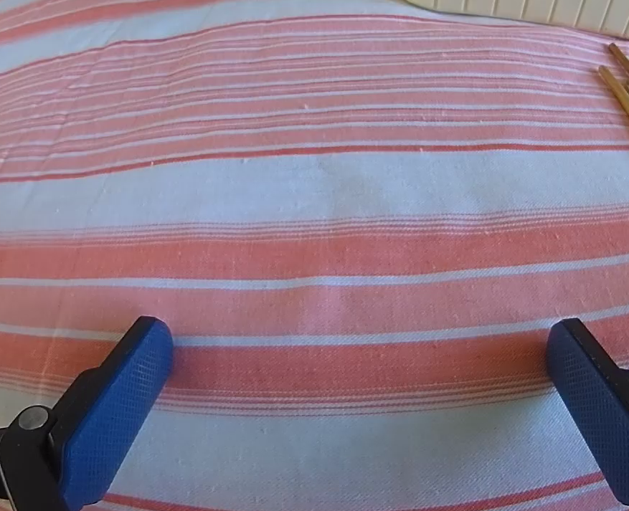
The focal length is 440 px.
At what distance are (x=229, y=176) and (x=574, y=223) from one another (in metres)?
0.111

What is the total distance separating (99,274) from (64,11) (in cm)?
19.7

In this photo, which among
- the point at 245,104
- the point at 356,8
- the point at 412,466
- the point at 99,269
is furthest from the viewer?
the point at 356,8

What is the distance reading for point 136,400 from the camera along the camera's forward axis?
9.3 cm

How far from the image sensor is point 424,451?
0.319 ft

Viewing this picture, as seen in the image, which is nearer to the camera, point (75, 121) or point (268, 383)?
point (268, 383)

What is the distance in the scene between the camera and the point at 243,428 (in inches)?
4.06

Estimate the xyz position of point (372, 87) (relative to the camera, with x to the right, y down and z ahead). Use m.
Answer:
(0.021, -0.062, 0.155)

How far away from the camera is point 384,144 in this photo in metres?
0.142

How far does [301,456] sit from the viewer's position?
9.9 cm

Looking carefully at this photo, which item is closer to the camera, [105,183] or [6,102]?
[105,183]

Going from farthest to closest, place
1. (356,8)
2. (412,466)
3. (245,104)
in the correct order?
(356,8)
(245,104)
(412,466)

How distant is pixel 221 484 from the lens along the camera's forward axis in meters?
0.097

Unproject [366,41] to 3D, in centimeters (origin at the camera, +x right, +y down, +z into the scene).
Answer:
(2.1, -9.0, 17.0)

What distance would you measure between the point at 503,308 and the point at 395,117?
2.98 inches

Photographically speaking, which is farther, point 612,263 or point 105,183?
point 105,183

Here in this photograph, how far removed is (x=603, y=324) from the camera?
106 millimetres

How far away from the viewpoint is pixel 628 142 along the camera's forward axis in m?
0.135

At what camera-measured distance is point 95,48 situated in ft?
0.613

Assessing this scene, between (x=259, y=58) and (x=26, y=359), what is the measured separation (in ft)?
0.469

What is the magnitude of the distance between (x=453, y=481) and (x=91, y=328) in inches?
4.15

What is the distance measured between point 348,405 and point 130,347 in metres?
0.053

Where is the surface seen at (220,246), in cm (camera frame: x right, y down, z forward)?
(-2.8, -0.2, 12.8)
